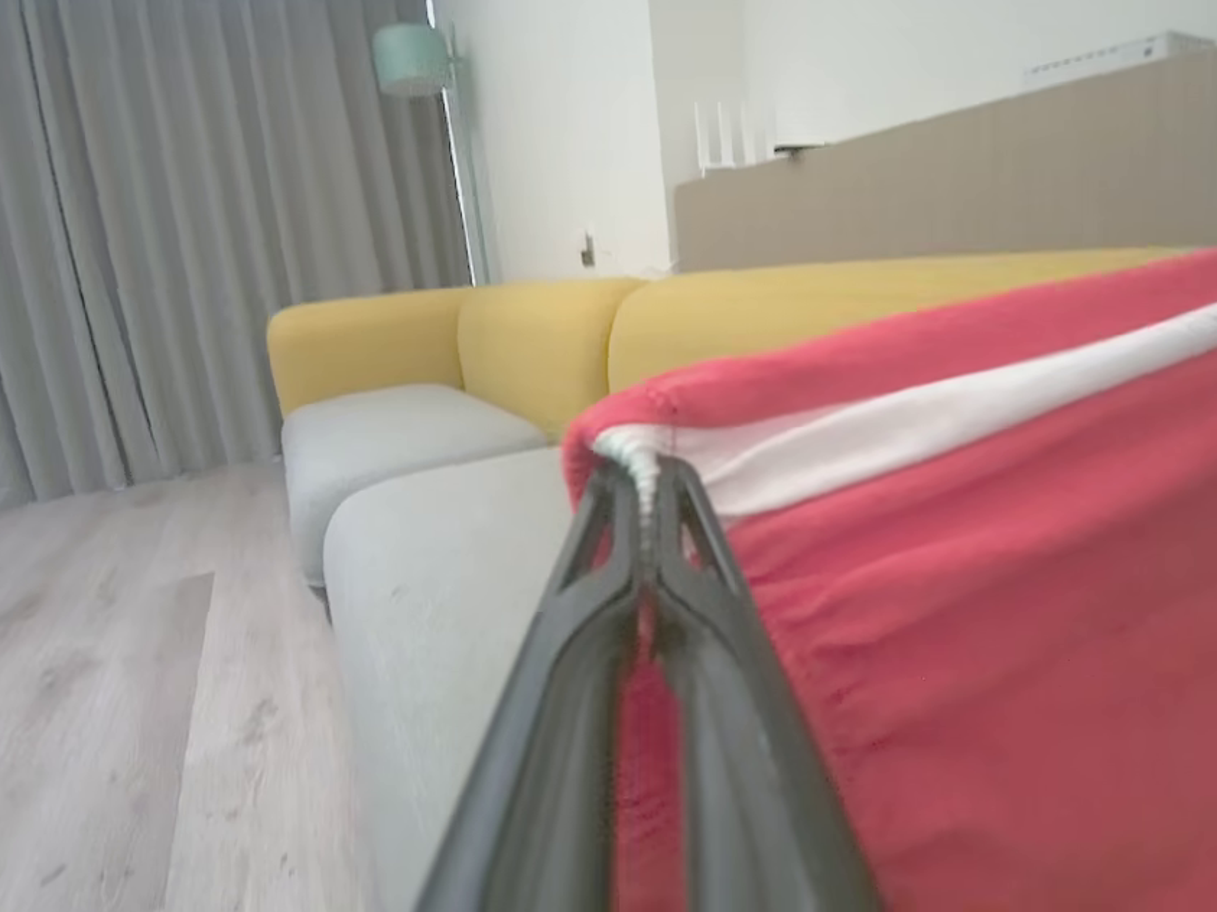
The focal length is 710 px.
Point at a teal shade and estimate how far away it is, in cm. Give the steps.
Location: (409, 59)
Endpoints: (374, 60), (449, 60)
Apparent size = 449 - 374 = 75 px
Actual size ≈ 28.0 cm
Depth = focal length × actual size / apparent size = 710 × 28.0 / 75 = 265.1 cm
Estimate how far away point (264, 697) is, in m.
1.257
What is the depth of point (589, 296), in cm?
161.0
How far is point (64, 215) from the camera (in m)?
2.617
